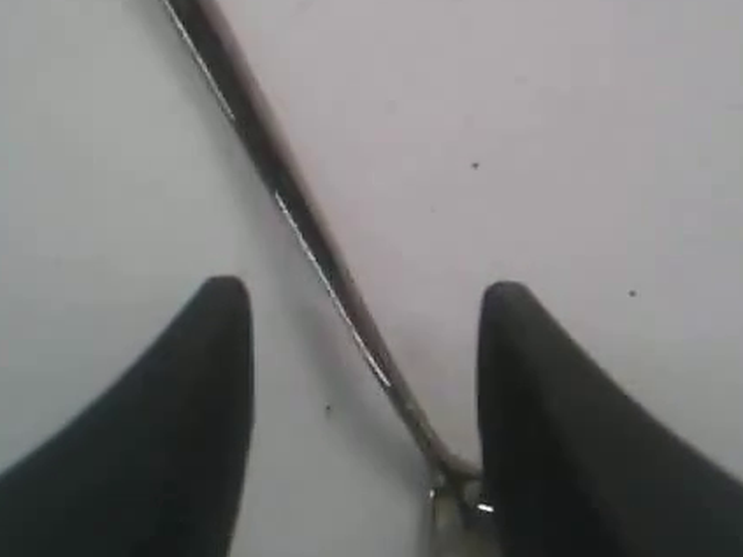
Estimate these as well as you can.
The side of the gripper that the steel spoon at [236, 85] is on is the left.
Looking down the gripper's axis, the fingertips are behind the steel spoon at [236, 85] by 78 mm.
